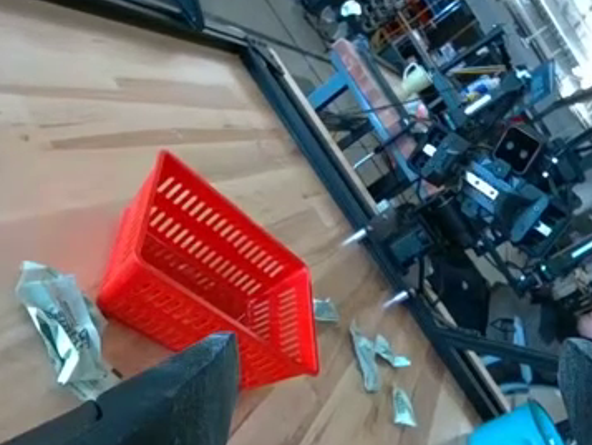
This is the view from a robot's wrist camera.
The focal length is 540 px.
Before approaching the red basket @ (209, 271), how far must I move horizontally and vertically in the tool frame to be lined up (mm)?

It's 126 mm left and 86 mm down.

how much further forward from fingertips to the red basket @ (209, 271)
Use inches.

Still 11.6 in.

